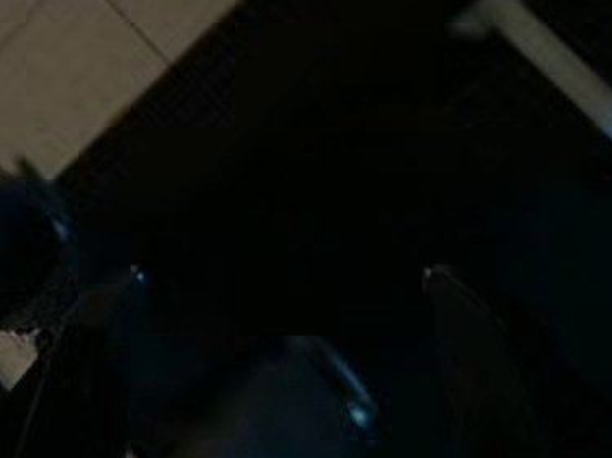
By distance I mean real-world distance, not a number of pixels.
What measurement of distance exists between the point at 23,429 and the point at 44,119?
75.4cm

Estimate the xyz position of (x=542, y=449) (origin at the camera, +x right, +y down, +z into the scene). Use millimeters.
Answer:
(25, 24, 75)

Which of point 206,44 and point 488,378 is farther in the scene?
point 206,44

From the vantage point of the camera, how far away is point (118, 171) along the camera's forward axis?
0.731 meters

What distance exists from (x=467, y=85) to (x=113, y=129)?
0.390 m

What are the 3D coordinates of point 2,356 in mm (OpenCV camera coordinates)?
(-342, 143, 721)

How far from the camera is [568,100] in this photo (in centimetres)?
67.3

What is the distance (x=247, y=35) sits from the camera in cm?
72.9

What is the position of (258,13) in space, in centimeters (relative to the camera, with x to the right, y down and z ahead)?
(-5.3, -24.4, 72.9)

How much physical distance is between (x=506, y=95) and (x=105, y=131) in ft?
1.432

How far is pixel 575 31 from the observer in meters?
0.677

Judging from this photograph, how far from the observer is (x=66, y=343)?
0.279 ft

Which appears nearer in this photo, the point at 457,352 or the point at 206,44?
the point at 457,352

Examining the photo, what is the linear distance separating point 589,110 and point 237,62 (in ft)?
1.193

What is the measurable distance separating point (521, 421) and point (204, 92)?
687mm

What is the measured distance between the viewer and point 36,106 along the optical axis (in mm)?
759

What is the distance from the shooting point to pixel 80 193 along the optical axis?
73.4 cm

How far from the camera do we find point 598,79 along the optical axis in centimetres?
67.0

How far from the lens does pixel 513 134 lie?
2.210ft

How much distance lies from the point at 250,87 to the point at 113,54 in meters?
0.176
